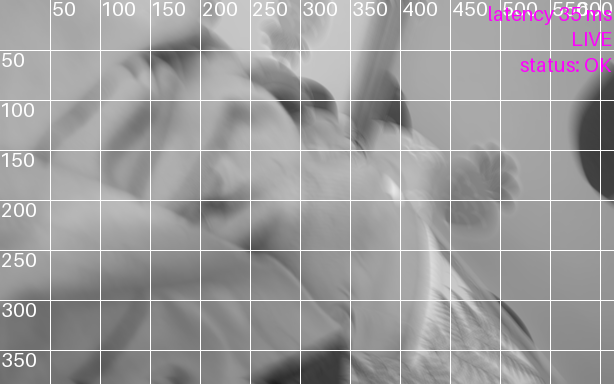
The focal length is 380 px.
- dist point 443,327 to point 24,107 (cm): 26.7
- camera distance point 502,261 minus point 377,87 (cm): -15.9
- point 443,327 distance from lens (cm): 27.0
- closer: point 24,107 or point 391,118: point 24,107
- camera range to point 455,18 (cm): 41.4
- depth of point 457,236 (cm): 41.3
